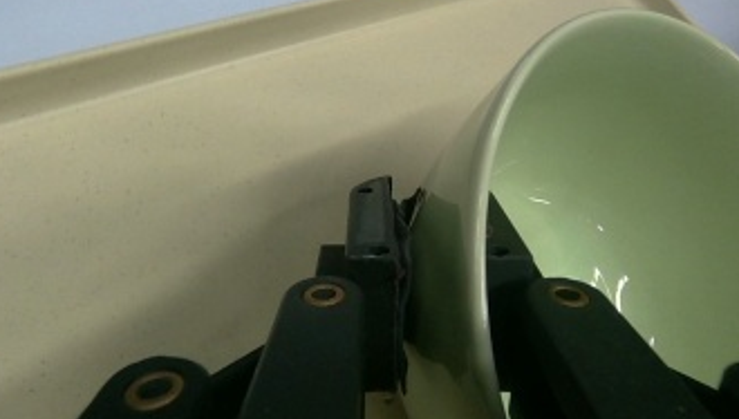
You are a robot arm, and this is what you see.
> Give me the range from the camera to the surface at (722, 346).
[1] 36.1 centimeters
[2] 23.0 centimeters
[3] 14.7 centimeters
[3] 14.7 centimeters
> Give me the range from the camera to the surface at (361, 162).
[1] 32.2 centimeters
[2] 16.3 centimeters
[2] 16.3 centimeters
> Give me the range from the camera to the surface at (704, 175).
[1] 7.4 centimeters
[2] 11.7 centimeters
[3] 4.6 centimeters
[2] 11.7 centimeters
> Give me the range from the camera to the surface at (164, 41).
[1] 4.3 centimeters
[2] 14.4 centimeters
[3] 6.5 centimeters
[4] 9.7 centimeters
[2] 14.4 centimeters
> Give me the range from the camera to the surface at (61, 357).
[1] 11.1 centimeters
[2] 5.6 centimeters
[1] 11.1 centimeters
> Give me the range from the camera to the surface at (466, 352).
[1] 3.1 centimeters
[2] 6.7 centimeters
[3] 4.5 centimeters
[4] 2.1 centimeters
[2] 6.7 centimeters
